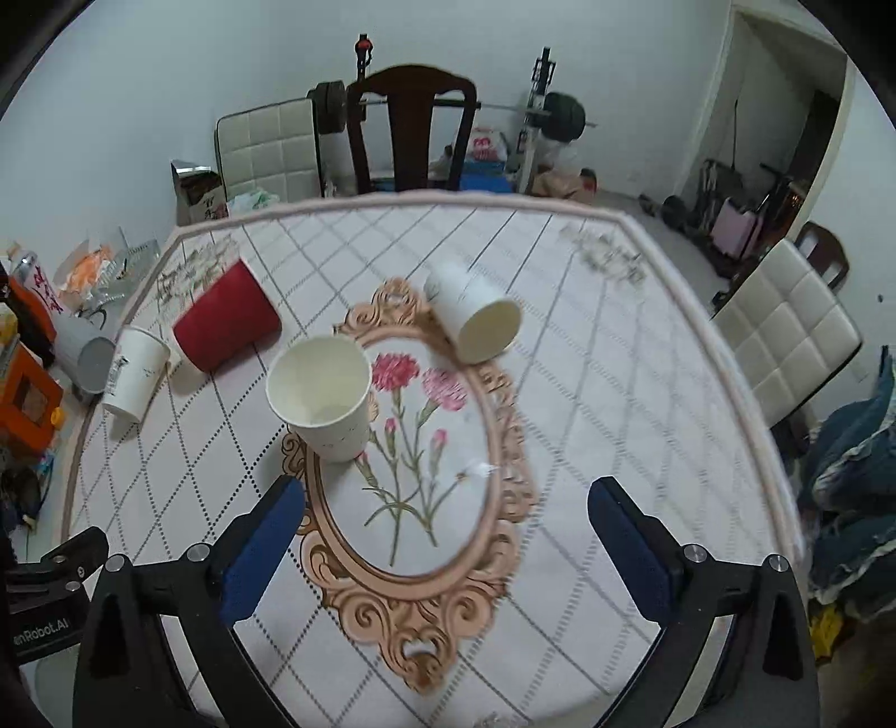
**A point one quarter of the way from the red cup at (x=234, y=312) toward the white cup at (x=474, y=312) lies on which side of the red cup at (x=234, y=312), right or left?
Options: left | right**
right

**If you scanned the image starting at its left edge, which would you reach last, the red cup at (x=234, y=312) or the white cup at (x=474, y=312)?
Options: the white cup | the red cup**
the white cup

